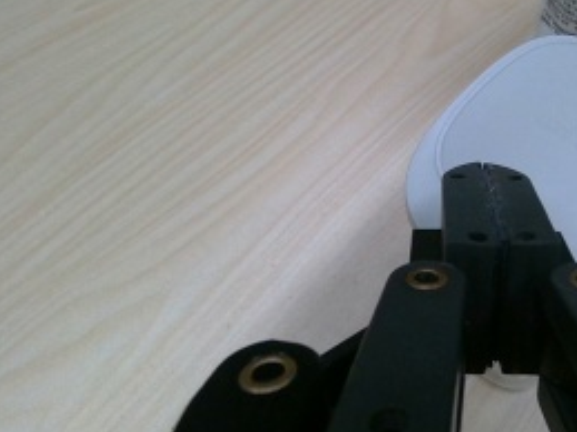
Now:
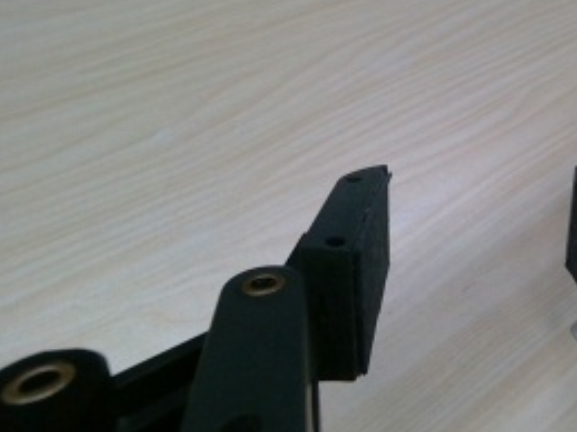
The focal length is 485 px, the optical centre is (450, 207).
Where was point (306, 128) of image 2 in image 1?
[52, 204]
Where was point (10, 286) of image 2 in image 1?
out of view
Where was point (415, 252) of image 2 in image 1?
[205, 332]
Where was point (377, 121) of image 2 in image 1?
[146, 171]
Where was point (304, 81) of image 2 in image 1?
[45, 141]
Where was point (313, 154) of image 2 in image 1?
[64, 237]
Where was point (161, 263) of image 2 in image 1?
out of view
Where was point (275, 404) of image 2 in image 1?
on the gripper
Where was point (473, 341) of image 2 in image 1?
hidden
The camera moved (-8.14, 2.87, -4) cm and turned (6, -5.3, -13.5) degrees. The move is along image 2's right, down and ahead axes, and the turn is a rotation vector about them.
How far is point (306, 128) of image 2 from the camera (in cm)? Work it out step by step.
Same point in image 1: (52, 204)
Lens distortion: small
Without the rotation = (52, 204) rotated by (-6, 5.3, 13.5) degrees = (128, 172)
Disparity in x = 128 - 306 = -178 px
Pixels from centre = 128 - 450 = -322 px
Depth = (focal length · move right - pixels from centre · move ahead) / disparity = (485 · (-8.14) - (-322) · (-4)) / (-178) = (-3947.9 - 1288) / (-178) = -5235.9 / (-178) = 29.4 cm
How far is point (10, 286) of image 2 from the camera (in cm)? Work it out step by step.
Same point in image 1: out of view, so can't triangulate
Depth ≈ 21.4 cm
